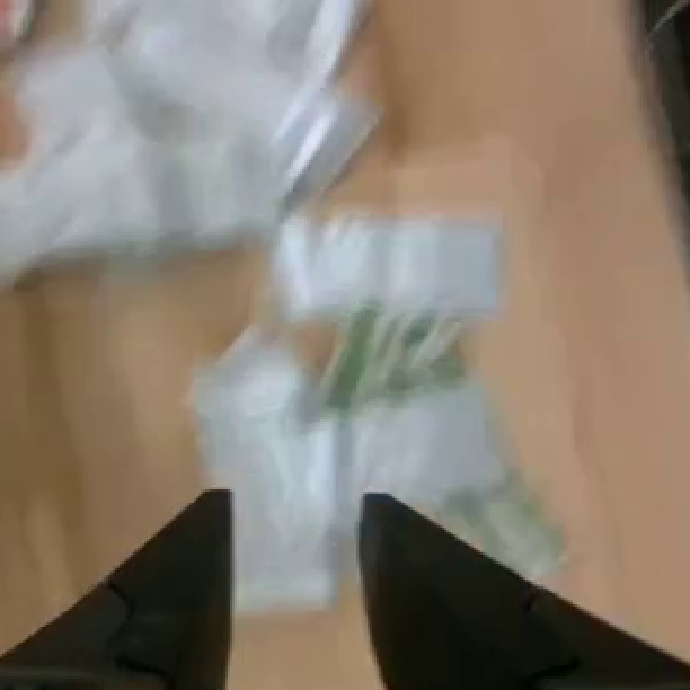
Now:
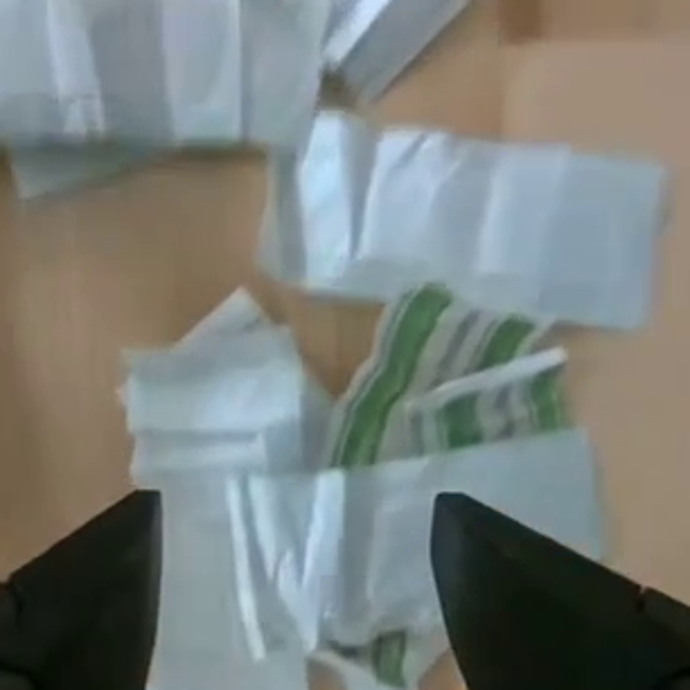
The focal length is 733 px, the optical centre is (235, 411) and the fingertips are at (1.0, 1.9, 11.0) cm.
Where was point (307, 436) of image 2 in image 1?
[304, 407]
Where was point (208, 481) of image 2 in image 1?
[244, 444]
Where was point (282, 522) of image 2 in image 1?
[292, 464]
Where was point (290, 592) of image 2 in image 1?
[301, 505]
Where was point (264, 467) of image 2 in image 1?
[278, 432]
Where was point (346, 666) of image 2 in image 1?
[344, 549]
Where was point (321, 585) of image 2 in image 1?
[321, 498]
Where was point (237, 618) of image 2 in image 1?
[272, 527]
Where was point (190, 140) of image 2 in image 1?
[209, 244]
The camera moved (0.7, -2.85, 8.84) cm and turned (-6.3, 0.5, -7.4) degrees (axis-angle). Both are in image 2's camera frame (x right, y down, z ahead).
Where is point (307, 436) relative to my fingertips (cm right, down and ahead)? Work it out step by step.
In image 1: (304, 407)
Lens distortion: small
With the camera's turn undone = (304, 407) rotated by (6.3, -0.5, 7.4) degrees = (303, 335)
Disparity in y = 335 − 436 = -101 px
Pixels from centre = 335 − 411 = -76 px
Depth = (focal length × move down − pixels from centre × move ahead) ÷ disparity = (733 × (-2.85) − (-76) × 8.84) ÷ (-101) = (-2089.05 − (-671.84)) ÷ (-101) = -1417.21 ÷ (-101) = 14.0 cm
Right of the camera = (x − centre x) × depth ÷ focal length = (307 − 235) × 14.0 ÷ 733 = 1.4 cm
Down from the camera = (y − centre y) × depth ÷ focal length = (436 − 411) × 14.0 ÷ 733 = 0.5 cm
Offset = (right, down, depth) − fingertips = (1.4, 0.5, 14.0) − (1.0, 1.9, 11.0) = (0.4, -1.4, 3.0) cm
Between the fingers? no
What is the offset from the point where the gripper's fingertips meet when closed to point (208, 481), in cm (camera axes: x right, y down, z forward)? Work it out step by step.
In image 1: (244, 444)
Lens distortion: small
With the camera's turn undone = (244, 444) rotated by (6.3, -0.5, 7.4) degrees = (238, 364)
Disparity in y = 364 − 481 = -117 px
Pixels from centre = 364 − 411 = -47 px
Depth = (focal length × move down − pixels from centre × move ahead) ÷ disparity = (733 × (-2.85) − (-47) × 8.84) ÷ (-117) = (-2089.05 − (-415.48)) ÷ (-117) = -1673.57 ÷ (-117) = 14.3 cm
Right of the camera = (x − centre x) × depth ÷ focal length = (208 − 235) × 14.3 ÷ 733 = -0.5 cm
Down from the camera = (y − centre y) × depth ÷ focal length = (481 − 411) × 14.3 ÷ 733 = 1.4 cm
Offset = (right, down, depth) − fingertips = (-0.5, 1.4, 14.3) − (1.0, 1.9, 11.0) = (-1.5, -0.5, 3.3) cm
Between the fingers? no
